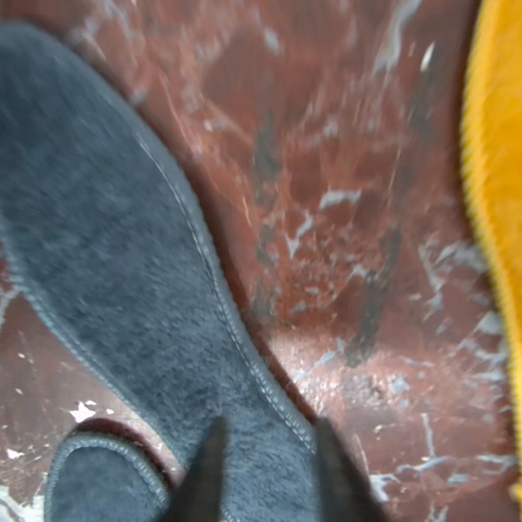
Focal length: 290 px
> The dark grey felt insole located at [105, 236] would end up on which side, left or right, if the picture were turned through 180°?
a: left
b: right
b
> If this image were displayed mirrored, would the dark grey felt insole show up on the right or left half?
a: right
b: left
a
